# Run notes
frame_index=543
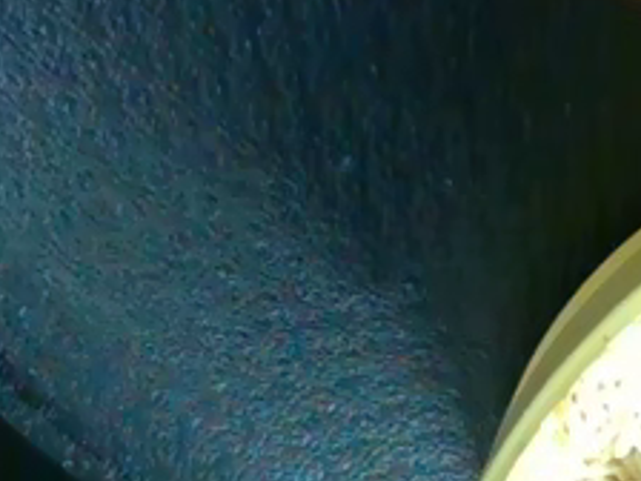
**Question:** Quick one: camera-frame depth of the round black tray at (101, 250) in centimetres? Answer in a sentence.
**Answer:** It's roughly 12.5 cm from the lens.

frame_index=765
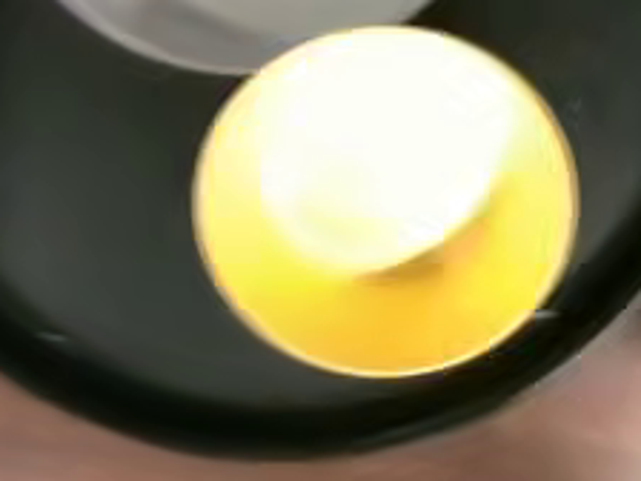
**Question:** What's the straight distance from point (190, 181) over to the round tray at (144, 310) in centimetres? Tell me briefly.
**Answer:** Best guess: 5.6 cm.

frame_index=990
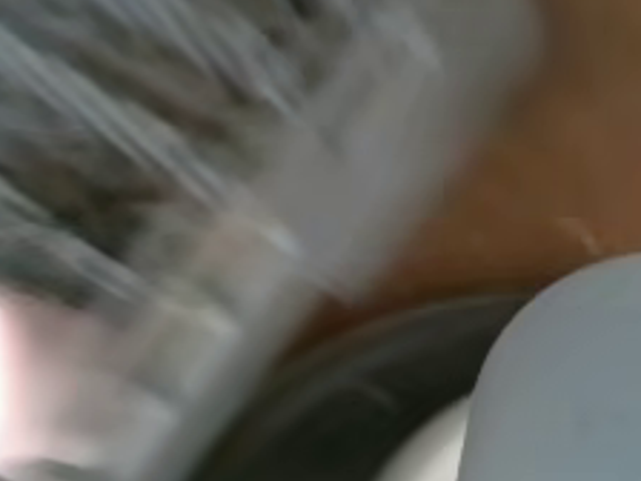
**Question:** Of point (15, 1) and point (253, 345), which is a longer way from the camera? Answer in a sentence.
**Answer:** I'd go with point (15, 1).

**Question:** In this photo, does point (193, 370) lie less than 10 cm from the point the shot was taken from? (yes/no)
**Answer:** No

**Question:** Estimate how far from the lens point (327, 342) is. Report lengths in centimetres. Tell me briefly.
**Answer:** Somewhere near 39.6 cm.

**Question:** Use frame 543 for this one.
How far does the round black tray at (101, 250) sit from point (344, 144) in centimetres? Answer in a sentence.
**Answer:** It's about 3.5 cm.

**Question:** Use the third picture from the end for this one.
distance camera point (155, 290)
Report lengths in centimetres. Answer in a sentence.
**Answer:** I'd say 12.6 cm.

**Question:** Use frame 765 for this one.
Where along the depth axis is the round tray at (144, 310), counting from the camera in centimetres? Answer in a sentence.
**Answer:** It's 38.2 cm away.

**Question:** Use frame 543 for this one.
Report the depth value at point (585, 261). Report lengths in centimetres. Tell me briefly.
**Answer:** Close to 11.7 cm.

